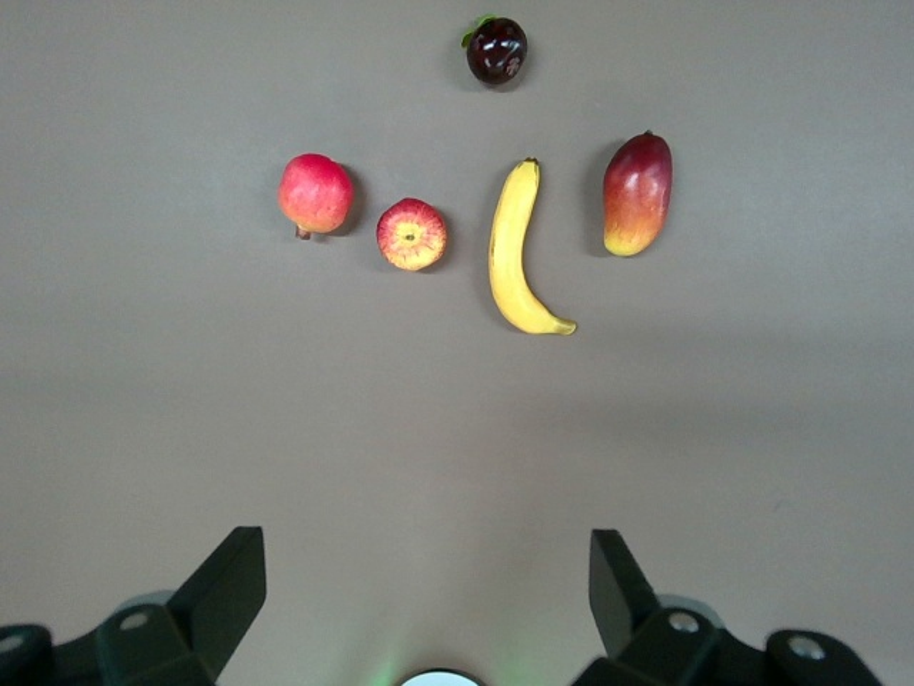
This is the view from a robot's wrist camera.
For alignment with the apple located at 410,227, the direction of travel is left.
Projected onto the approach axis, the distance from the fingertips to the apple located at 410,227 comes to 40.8 cm.
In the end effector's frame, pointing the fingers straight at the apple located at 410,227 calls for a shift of 4.2 cm left and 14.9 cm up.
